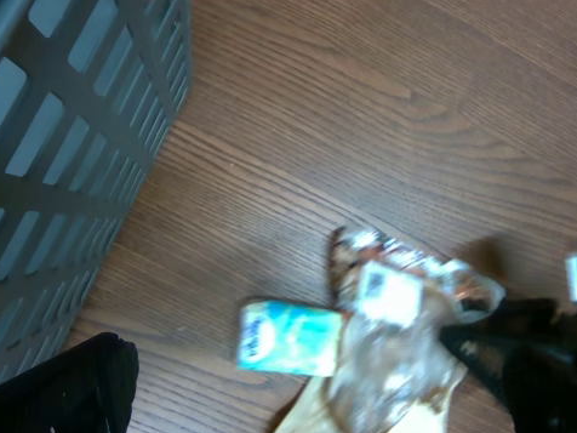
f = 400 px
[request] What is the depth value of the surface at 27,347?
[reply] 22.1 cm
[request] Let me check the distance from the surface at 525,319 to the surface at 337,169.
[reply] 19.6 cm
[request] Where along the depth axis is the surface at 278,110, counting from the camera?
[reply] 34.7 cm
[request] Give an estimate of the distance between the surface at 278,110 and the surface at 441,285.
[reply] 21.5 cm
[request] How far is the surface at 253,284 from the surface at 315,301?
[reply] 5.5 cm
[request] Would the surface at 315,301 be more than 22 cm from the camera in this shot?
[reply] Yep
[request] Estimate how far from the lens the surface at 441,285 is.
[reply] 35.0 cm
[request] Distance of the surface at 525,319 from the lens?
[reply] 29.7 cm
